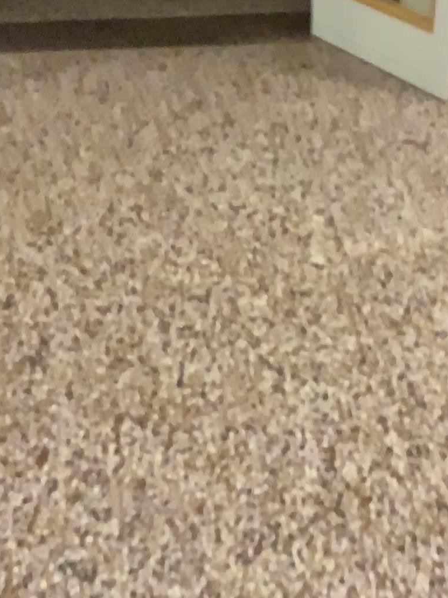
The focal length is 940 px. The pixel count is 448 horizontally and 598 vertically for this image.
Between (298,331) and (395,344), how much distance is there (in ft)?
0.90

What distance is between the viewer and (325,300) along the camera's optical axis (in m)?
2.81

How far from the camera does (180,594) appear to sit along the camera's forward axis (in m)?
2.05

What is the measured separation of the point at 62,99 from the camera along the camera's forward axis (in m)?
3.97

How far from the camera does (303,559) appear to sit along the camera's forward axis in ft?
6.89

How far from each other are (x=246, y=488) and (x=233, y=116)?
1908 millimetres

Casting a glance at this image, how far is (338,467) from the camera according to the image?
230cm

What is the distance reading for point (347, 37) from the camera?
415 cm

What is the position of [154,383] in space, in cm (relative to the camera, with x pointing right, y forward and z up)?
(-19, 257, -23)

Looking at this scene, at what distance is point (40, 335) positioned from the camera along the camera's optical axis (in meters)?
2.75

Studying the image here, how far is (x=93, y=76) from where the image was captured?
13.6 feet

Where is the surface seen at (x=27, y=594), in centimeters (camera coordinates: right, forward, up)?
(-42, 208, -63)

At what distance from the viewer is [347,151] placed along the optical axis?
3.48 m

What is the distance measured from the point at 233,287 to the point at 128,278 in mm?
331

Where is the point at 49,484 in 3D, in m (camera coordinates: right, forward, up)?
(-0.42, 2.31, -0.44)
